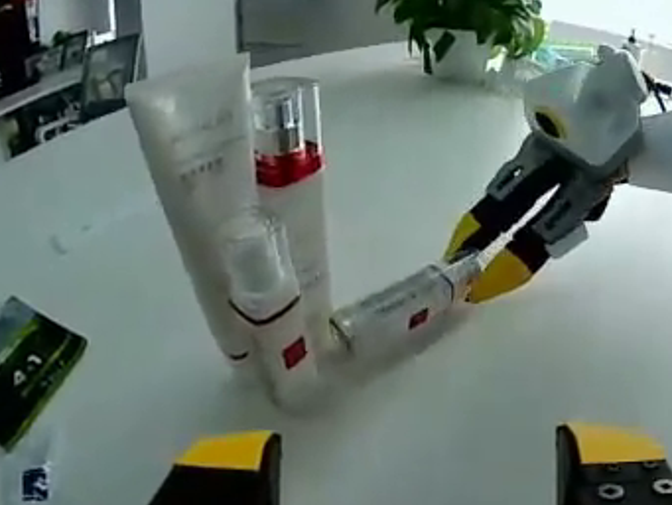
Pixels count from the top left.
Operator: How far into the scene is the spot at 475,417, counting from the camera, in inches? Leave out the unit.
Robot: 8.6
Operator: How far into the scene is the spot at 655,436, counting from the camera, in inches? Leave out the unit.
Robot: 7.0
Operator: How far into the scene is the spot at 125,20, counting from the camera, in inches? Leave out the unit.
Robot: 91.5
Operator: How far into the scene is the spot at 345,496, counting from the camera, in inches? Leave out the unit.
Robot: 7.4
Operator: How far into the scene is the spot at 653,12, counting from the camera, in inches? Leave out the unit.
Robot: 55.7
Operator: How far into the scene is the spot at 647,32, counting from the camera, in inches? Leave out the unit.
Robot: 58.9
